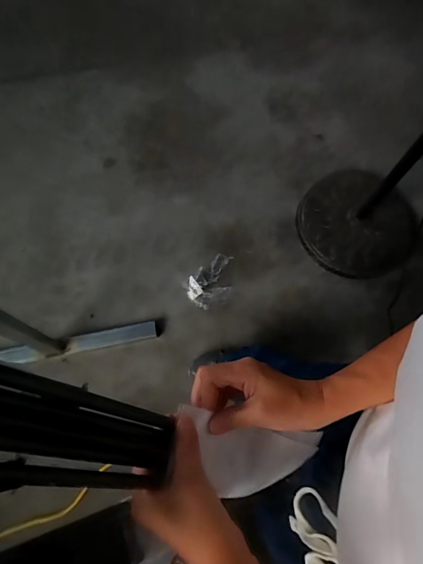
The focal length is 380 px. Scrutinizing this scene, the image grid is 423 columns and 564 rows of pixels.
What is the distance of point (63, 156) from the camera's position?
1.426 meters

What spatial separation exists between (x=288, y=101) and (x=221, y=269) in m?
0.817

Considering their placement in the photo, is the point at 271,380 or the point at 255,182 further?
the point at 255,182

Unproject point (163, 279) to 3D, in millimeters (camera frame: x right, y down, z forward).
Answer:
(-165, -8, 1311)

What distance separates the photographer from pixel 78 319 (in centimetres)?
129.7

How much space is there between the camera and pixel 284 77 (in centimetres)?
150.9

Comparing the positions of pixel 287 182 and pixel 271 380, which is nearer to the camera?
pixel 271 380

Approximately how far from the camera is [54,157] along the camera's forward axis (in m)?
1.416

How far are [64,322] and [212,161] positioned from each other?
31.00 inches

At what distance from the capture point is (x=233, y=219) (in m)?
1.365

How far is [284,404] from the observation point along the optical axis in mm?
319

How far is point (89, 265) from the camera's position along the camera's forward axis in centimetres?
129.0

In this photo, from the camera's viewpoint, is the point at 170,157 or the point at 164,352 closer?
the point at 164,352

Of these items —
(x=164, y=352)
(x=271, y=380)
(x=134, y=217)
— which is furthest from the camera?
(x=134, y=217)

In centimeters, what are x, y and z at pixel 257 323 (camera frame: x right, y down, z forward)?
(15.4, 13.8, 127.0)

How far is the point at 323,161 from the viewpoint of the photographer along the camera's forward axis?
1.514 m

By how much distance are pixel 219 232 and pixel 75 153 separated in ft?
2.086

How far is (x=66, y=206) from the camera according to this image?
4.567 ft

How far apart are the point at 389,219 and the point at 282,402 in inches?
49.82

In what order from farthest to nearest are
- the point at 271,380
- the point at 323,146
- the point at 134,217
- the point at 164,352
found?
the point at 323,146, the point at 134,217, the point at 164,352, the point at 271,380

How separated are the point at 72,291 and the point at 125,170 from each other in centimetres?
50.3

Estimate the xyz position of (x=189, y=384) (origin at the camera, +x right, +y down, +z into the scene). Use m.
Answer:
(-0.071, 0.330, 1.219)

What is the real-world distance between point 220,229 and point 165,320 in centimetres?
37.8
